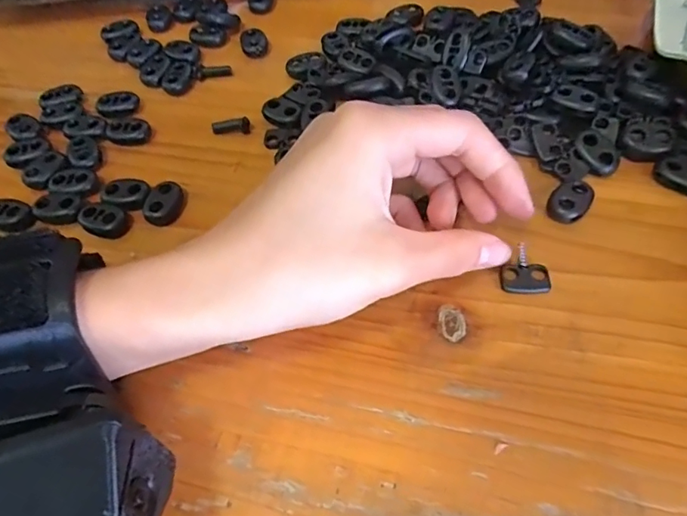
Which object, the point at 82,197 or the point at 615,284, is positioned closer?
the point at 615,284

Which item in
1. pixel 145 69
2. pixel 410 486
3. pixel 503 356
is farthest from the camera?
pixel 145 69

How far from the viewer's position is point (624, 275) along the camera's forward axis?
19.6 centimetres

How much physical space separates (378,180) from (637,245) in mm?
117

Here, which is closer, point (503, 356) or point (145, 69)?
point (503, 356)

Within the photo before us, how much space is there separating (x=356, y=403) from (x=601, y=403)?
81 millimetres

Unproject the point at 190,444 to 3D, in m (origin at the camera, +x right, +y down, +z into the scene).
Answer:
(-0.051, 0.062, 0.169)

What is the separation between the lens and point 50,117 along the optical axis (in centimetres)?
25.8

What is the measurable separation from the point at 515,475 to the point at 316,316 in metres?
0.079

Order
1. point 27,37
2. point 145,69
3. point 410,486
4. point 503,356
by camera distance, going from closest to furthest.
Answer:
point 410,486 < point 503,356 < point 145,69 < point 27,37

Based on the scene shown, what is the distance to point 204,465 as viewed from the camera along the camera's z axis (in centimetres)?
16.5

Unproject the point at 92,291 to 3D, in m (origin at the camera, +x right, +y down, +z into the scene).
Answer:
(-0.071, 0.010, 0.143)

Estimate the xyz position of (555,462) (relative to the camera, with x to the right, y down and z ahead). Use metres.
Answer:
(0.066, 0.064, 0.160)

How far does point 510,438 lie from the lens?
0.165 meters

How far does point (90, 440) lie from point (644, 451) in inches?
6.36

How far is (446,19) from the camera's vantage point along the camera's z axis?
27.7cm

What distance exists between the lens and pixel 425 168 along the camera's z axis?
20.6 centimetres

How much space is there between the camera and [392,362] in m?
0.182

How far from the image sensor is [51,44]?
0.333 meters

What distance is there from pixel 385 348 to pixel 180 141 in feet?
0.481

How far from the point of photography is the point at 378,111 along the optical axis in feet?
0.518

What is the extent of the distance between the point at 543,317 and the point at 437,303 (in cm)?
3.8

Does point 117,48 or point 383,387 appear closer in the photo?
point 383,387
